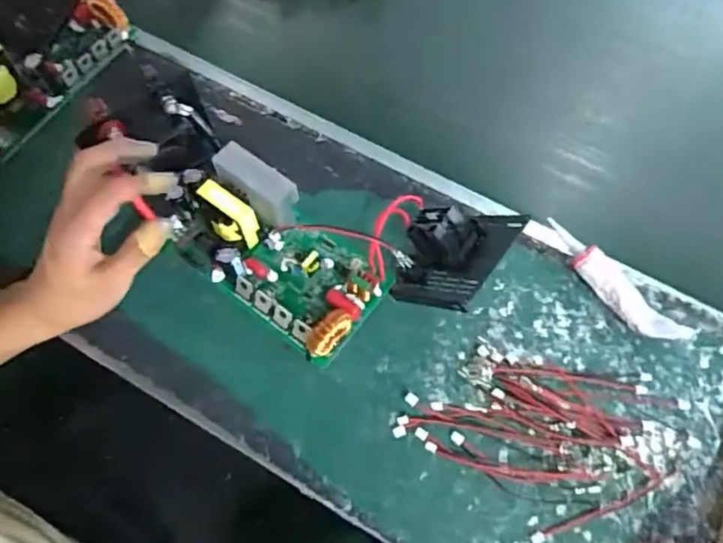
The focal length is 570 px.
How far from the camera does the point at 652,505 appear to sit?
41.0cm

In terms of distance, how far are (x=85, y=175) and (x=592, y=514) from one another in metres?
0.431

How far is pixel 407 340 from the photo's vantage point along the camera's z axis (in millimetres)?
456

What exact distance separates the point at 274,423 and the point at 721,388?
0.348 meters

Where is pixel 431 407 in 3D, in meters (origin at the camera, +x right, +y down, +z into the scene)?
(0.053, 0.103, 0.431)

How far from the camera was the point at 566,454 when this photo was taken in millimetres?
419

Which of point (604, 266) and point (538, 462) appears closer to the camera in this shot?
point (538, 462)

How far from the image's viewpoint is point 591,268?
46.5 centimetres

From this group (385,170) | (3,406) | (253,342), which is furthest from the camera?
(3,406)

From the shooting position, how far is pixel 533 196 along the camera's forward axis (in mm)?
1022

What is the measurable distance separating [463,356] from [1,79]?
0.479 meters

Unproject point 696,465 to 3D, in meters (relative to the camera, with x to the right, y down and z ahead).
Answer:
(0.247, 0.143, 0.421)

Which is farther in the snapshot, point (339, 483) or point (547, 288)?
point (547, 288)

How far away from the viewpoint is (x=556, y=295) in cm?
47.5

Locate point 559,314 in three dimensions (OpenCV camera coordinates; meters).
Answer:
(0.163, 0.035, 0.468)

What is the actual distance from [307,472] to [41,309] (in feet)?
0.757

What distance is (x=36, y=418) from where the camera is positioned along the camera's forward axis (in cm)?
61.6

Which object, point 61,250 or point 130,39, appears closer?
point 61,250

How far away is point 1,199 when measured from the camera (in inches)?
21.09

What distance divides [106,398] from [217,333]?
27.4 centimetres

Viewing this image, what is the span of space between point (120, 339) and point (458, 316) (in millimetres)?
273

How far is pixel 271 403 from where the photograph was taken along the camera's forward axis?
1.431 ft

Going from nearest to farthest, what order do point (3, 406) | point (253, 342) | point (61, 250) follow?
point (61, 250)
point (253, 342)
point (3, 406)
